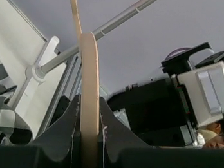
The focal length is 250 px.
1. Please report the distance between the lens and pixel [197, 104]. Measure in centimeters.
25.3
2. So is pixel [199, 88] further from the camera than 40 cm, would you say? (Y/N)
N
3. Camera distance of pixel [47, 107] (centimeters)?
70.2
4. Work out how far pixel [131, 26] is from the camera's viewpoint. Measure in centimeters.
83.3
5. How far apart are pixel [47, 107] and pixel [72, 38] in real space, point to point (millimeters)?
298
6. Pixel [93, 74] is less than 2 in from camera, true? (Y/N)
N
